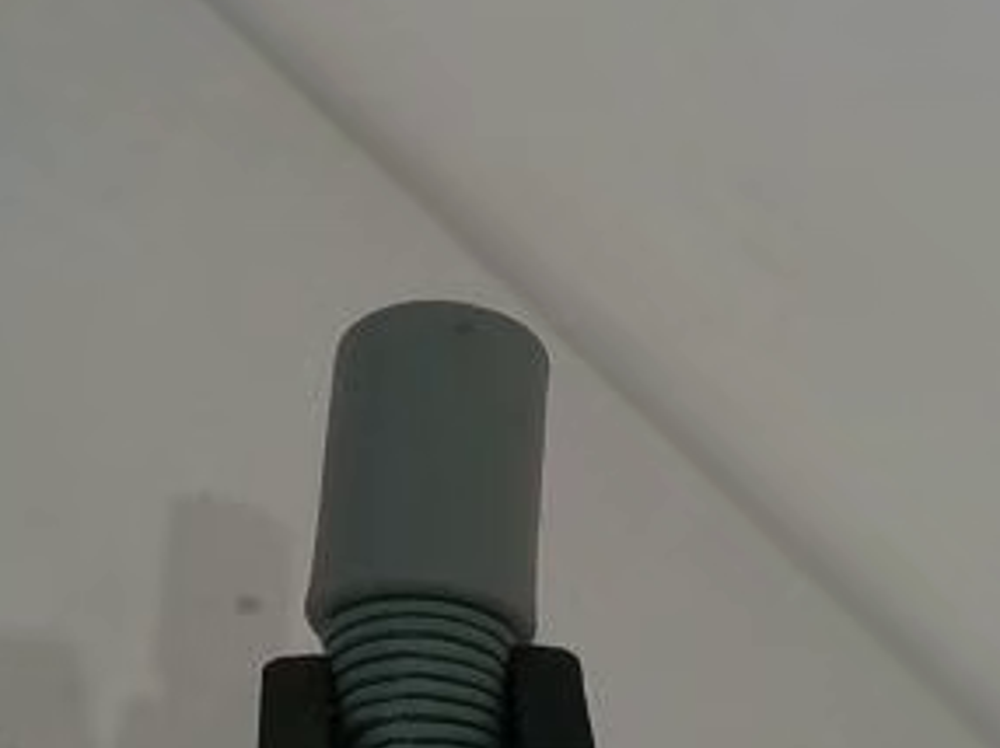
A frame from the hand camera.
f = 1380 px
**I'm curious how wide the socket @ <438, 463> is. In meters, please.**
Roughly 0.029 m.

